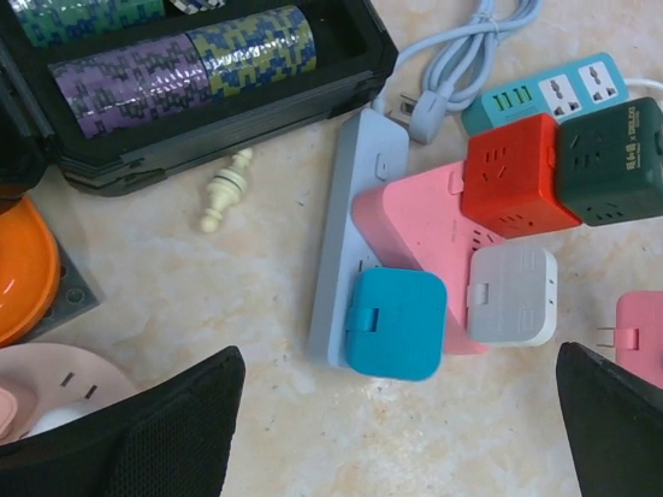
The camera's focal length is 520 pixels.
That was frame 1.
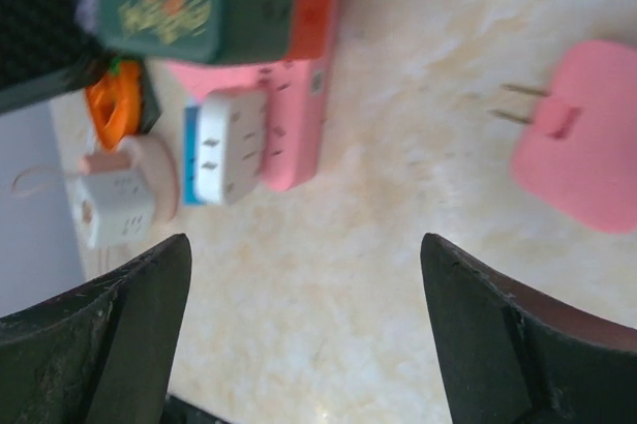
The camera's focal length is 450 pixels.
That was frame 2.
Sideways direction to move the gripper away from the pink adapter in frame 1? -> Left
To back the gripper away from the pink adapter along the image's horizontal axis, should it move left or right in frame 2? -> Left
